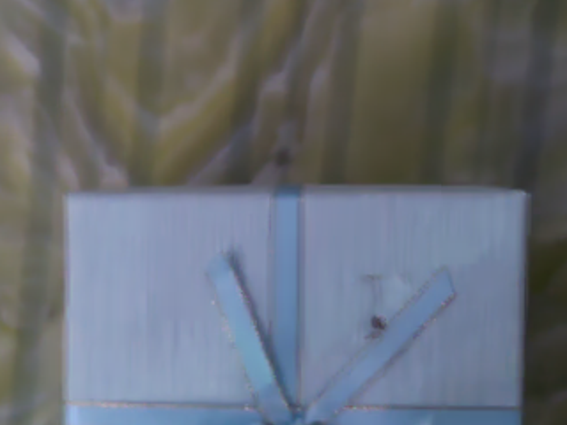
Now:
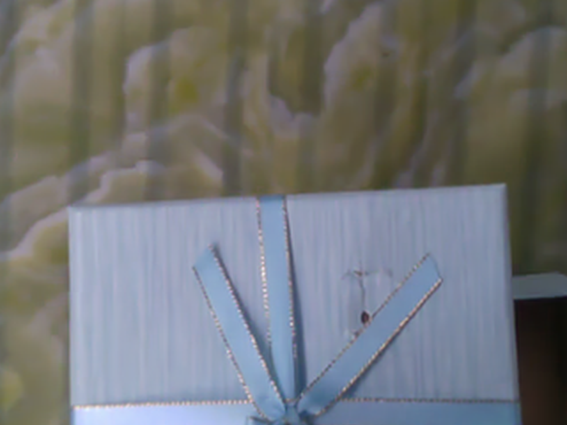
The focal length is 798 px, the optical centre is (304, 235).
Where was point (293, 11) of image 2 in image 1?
out of view
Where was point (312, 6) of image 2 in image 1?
out of view
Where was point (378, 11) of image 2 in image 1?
out of view
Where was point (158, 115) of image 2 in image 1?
out of view
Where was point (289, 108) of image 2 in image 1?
out of view
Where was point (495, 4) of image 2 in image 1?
out of view
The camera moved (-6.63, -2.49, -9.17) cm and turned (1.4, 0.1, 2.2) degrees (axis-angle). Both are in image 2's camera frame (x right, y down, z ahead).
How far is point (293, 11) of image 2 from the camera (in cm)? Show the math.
In image 1: out of view, so can't triangulate
Depth ≈ 41.3 cm
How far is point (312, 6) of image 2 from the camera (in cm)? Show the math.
In image 1: out of view, so can't triangulate
Depth ≈ 41.3 cm
